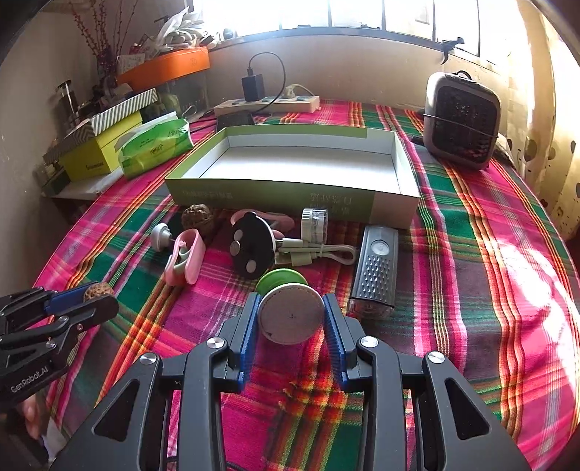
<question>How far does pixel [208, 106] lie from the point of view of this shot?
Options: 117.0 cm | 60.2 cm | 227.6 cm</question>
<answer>60.2 cm</answer>
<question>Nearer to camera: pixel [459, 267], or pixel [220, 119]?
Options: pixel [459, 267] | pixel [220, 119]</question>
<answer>pixel [459, 267]</answer>
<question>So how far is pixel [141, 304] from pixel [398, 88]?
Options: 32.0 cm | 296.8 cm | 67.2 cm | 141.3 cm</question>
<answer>67.2 cm</answer>
